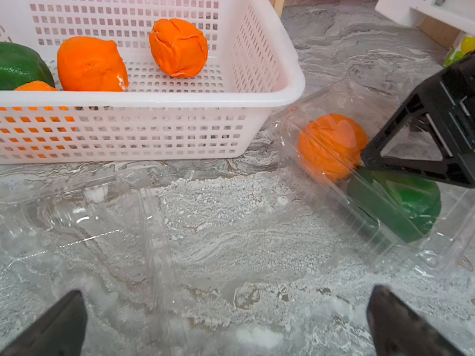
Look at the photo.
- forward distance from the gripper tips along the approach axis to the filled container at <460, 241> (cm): 14
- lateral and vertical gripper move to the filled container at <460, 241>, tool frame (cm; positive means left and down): (-22, 12)
